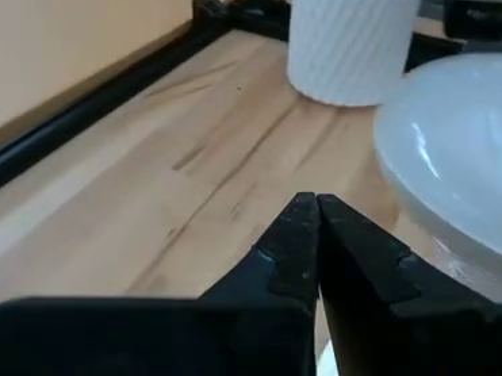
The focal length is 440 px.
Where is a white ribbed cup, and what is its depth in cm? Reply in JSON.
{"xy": [353, 18], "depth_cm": 37.0}
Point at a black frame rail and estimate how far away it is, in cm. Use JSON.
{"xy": [256, 15], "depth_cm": 56.5}
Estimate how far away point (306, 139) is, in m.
0.387
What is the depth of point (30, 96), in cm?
43.1
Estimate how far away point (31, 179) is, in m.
0.332
